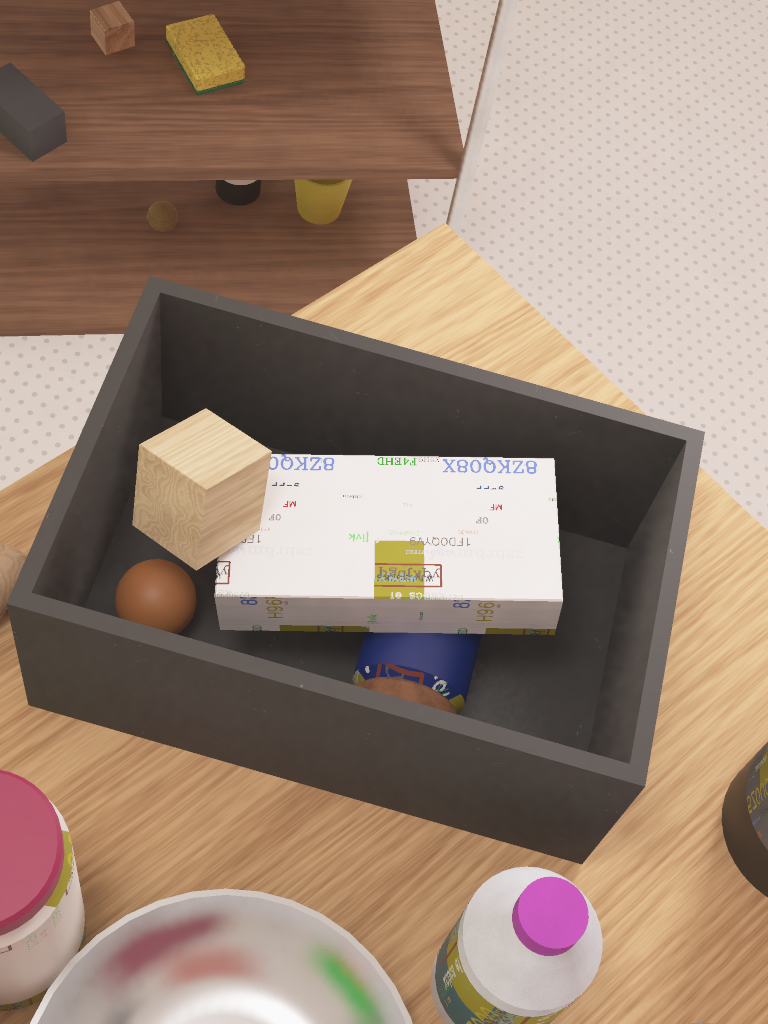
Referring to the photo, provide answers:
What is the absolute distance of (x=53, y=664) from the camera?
28.39 inches

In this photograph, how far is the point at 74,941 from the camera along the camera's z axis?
0.681 m

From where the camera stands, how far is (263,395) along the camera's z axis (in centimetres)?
82.7

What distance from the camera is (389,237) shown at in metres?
1.986

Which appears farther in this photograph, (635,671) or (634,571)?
(634,571)

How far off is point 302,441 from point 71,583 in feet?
0.554

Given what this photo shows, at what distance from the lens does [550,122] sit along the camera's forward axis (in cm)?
215.1

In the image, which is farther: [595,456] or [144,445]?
[595,456]

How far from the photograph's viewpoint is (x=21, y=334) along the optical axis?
1851 millimetres

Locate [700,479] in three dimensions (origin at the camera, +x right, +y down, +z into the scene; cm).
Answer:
(19.2, -2.0, 90.1)

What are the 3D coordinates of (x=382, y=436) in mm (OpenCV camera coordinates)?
(-1, -42, 832)

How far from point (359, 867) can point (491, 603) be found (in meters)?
0.153

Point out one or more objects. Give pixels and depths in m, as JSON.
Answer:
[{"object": "ball", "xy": [156, 596], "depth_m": 0.769}, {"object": "box", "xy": [398, 548], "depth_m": 0.738}]

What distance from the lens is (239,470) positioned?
69.5cm

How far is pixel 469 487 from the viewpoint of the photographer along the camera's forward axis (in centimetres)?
75.8

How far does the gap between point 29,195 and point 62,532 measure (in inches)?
53.08

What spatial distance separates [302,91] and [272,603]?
1.118 meters

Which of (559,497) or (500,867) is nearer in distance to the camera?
(500,867)
